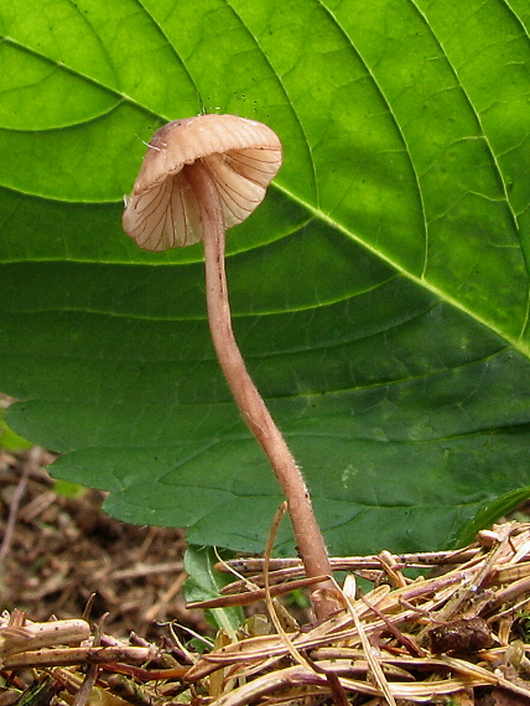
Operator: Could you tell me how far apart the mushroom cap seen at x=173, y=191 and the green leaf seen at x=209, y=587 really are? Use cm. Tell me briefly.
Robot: 5.4 cm or so.
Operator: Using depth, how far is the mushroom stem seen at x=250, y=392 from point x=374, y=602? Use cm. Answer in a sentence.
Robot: That's roughly 2.9 cm.
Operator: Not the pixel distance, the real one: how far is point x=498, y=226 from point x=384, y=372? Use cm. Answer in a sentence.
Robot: The distance is about 2.5 cm.
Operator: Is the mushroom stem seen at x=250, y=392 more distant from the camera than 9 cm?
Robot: yep
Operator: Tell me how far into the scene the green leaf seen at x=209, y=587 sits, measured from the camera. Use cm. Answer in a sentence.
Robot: The green leaf seen at x=209, y=587 sits about 16.9 cm away.
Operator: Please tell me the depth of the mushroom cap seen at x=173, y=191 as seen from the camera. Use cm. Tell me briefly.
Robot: Looks like 16.7 cm.
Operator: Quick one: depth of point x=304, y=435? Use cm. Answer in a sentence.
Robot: The depth is 17.3 cm.
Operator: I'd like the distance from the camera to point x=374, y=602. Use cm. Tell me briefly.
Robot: 14.5 cm, roughly.
